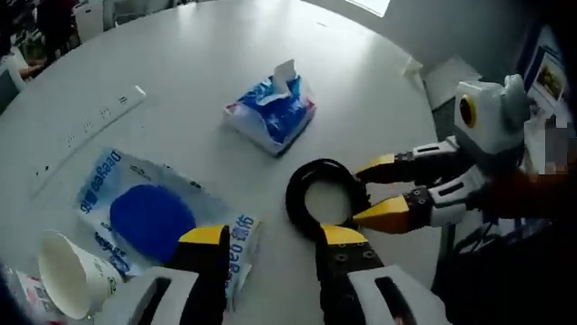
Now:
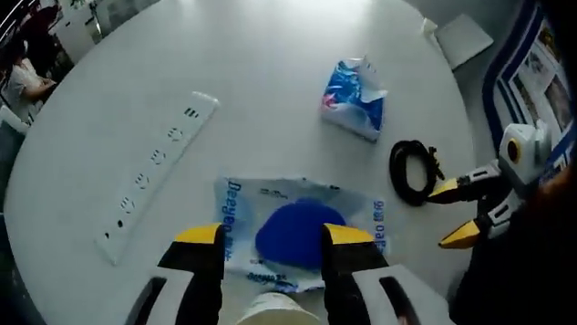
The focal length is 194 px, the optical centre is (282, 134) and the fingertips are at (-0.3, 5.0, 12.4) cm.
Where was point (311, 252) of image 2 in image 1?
[154, 241]
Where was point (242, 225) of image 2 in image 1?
[108, 190]
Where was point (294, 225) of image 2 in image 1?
[144, 206]
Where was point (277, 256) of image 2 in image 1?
[123, 230]
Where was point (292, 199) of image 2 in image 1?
[153, 182]
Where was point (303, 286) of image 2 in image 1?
[134, 271]
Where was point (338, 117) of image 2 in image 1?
[234, 121]
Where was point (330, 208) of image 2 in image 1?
[184, 204]
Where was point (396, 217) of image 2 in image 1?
[275, 246]
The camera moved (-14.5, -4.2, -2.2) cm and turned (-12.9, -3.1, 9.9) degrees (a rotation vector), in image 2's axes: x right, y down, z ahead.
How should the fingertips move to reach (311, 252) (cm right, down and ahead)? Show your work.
Same point in image 1: (154, 241)
Lens distortion: too large to triangulate
Estimated depth: about 19.5 cm
Right of the camera: about 3.4 cm
Down from the camera: about 13.7 cm
From the fingertips = (right, down, depth) - fingertips = (3.4, 13.7, 19.5) - (-0.3, 5.0, 12.4) = (3.7, 8.7, 7.1) cm
Between the fingers? no
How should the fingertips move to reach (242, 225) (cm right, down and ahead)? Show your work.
Same point in image 1: (108, 190)
Lens distortion: too large to triangulate
Estimated depth: about 20.3 cm
Right of the camera: about -4.7 cm
Down from the camera: about 10.4 cm
From the fingertips = (right, down, depth) - fingertips = (-4.7, 10.4, 20.3) - (-0.3, 5.0, 12.4) = (-4.4, 5.4, 7.9) cm
Between the fingers? no
